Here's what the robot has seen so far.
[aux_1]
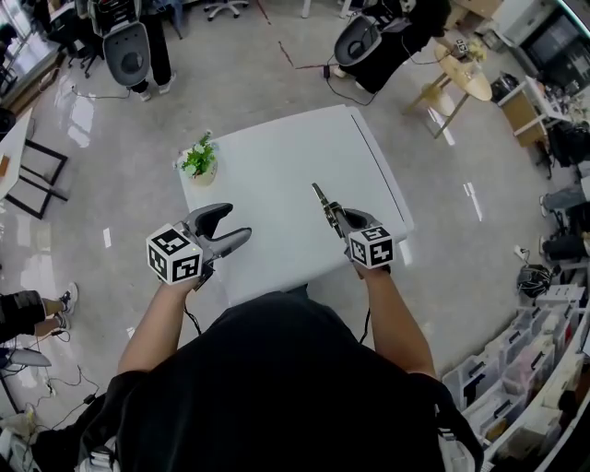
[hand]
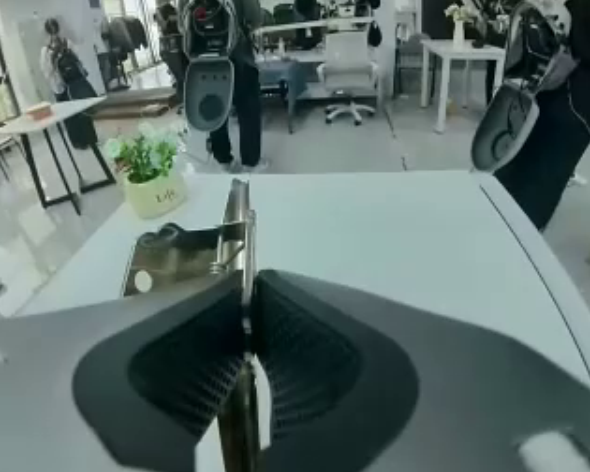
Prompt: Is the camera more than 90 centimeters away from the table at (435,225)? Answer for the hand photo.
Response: No

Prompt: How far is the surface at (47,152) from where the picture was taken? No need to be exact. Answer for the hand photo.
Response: Approx. 267 centimeters

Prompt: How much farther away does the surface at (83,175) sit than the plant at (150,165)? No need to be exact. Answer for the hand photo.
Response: Approx. 179 centimeters

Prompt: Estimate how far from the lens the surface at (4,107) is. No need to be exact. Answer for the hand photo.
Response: Approx. 286 centimeters

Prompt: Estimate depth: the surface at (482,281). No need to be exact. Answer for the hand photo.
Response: Approx. 38 centimeters

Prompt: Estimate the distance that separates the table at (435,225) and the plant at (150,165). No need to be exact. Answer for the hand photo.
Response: Approx. 51 centimeters

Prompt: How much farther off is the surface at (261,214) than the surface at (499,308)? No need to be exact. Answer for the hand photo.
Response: Approx. 18 centimeters

